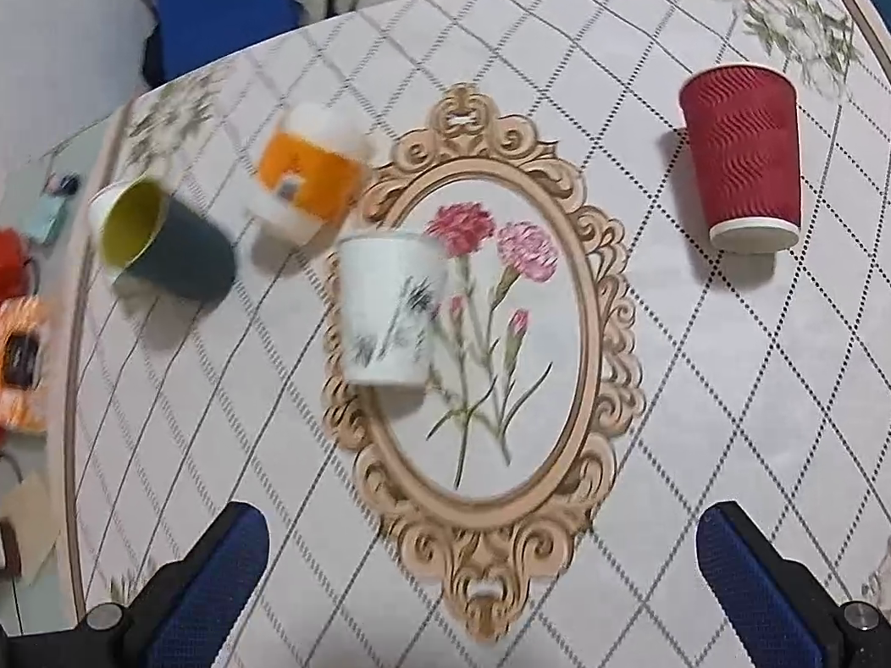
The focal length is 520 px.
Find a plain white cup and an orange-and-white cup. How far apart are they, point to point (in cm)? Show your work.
Plain white cup: pixel (395, 276), depth ≈ 30.1 cm
Orange-and-white cup: pixel (306, 180), depth ≈ 33.1 cm
Gap in the image plane ≈ 10.3 cm
Depth gap = 33.1 - 30.1 = 3.0 cm
Straight-line distance = sqrt(gap in the image plane^2 + depth gap^2) = sqrt(10.3^2 + 3.0^2) = 10.7 cm
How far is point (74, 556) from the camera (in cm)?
36.0
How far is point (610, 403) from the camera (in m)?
0.329
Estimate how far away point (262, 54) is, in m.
0.459
